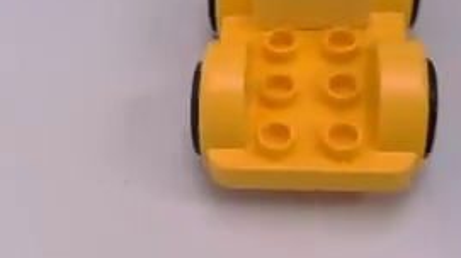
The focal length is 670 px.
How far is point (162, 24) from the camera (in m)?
0.224
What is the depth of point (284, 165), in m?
0.164
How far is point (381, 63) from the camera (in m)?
0.159
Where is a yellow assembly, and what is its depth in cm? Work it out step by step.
Position in the image: (315, 90)
Edge pixels: (213, 42), (417, 42)
Apparent size = 417 - 213 = 204 px
Real size ~ 5.1 cm
Depth = focal length * real size / apparent size = 670 * 5.1 / 204 = 16.7 cm
